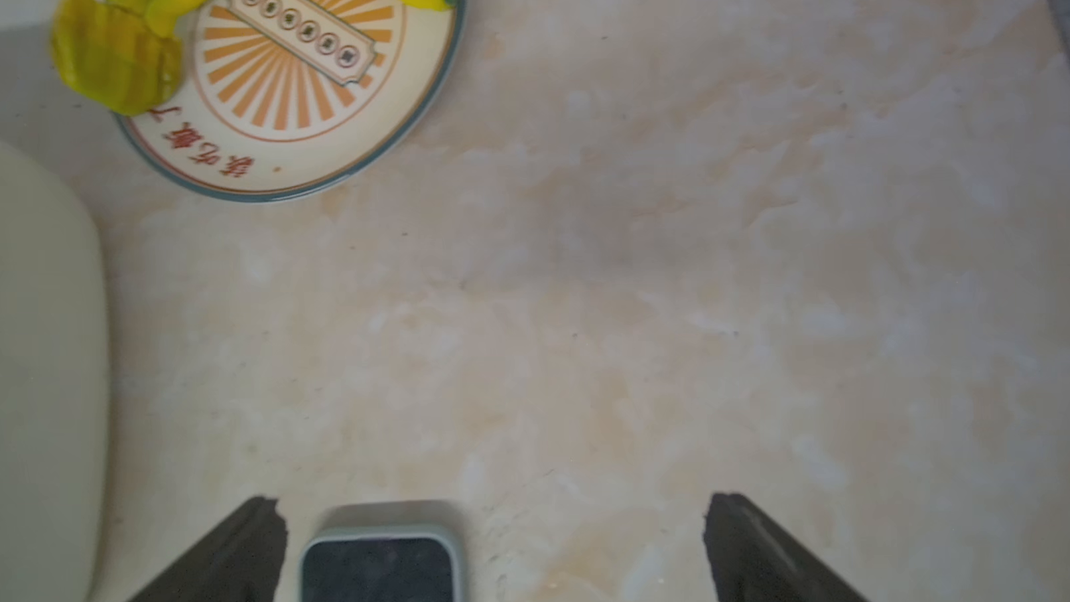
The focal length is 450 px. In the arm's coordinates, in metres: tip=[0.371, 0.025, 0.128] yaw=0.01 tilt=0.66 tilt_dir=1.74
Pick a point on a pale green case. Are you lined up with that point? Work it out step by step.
Pale green case: pixel (381, 573)
Going straight down, the gripper lands at: (532, 406)
Offset right in the image ≈ -0.068 m
Offset up in the image ≈ -0.066 m
Image right, in the arm's axes = (cos(yaw), sin(yaw)) = (cos(0.01), sin(0.01)) = (1.000, 0.010)
Image up, in the arm's axes = (-sin(yaw), cos(yaw)) = (-0.010, 1.000)
Move = offset right × image right + offset up × image up = -0.068 × (1.000, 0.010) + (-0.066) × (-0.010, 1.000) = (-0.067, -0.067) m
New position = tip + move = (0.371, 0.025) + (-0.067, -0.067) = (0.304, -0.042) m
Length of the move = √((-0.067)² + (-0.067)²) = 0.095 m
Lined up (within 0.02 m)? 0.095 ≥ 0.02, so no
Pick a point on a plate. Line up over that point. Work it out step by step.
Plate: pixel (294, 171)
Going straight down, the gripper lands at: (532, 406)
Offset right in the image ≈ -0.118 m
Offset up in the image ≈ 0.105 m
Image right, in the arm's axes = (cos(yaw), sin(yaw)) = (cos(0.01), sin(0.01)) = (1.000, 0.010)
Image up, in the arm's axes = (-sin(yaw), cos(yaw)) = (-0.010, 1.000)
Move = offset right × image right + offset up × image up = -0.118 × (1.000, 0.010) + 0.105 × (-0.010, 1.000) = (-0.119, 0.104) m
New position = tip + move = (0.371, 0.025) + (-0.119, 0.104) = (0.252, 0.129) m
Length of the move = √((-0.119)² + 0.104²) = 0.158 m
Already lined up (within 0.02 m)? 0.158 ≥ 0.02, so no
